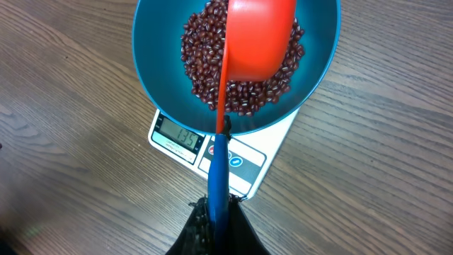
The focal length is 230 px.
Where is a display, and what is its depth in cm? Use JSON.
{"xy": [177, 134], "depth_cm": 28.4}
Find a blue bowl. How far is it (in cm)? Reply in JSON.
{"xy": [161, 18], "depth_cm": 22.0}
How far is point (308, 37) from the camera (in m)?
0.21
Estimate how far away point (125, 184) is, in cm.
32.5
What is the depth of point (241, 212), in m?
0.08
